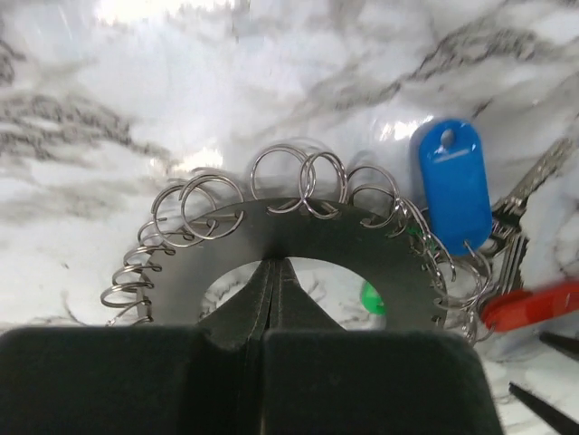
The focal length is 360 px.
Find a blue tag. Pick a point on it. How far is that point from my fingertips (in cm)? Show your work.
Where the fingertips would meet: pixel (276, 266), depth ≈ 14.9 cm
Blue tag: pixel (450, 149), depth ≈ 12.0 cm
Forward = object depth − fingertip depth = 12.0 − 14.9 = -2.9 cm
Right of the fingertips ≈ 6.0 cm
Down from the fingertips ≈ -4.3 cm
Total distance = √(forward² + right² + down²) = √((-2.9)² + 6.0² + (-4.3)²) = 7.9 cm
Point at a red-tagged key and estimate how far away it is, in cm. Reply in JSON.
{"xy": [521, 308], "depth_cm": 16.1}
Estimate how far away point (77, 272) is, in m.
0.153
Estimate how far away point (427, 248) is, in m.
0.138
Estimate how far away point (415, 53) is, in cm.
10.8
